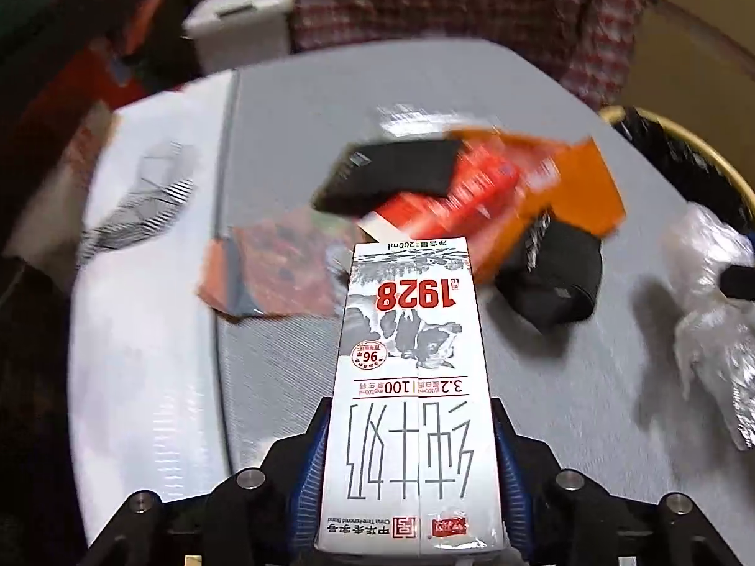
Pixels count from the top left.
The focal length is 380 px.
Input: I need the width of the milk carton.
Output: About 4.5 centimeters, judging by the image.
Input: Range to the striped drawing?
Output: 22.0 centimeters, roughly.
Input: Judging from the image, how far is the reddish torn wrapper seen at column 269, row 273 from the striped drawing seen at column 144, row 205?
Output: About 13.1 centimeters apart.
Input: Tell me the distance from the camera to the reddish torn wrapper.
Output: The camera is 20.0 centimeters from the reddish torn wrapper.
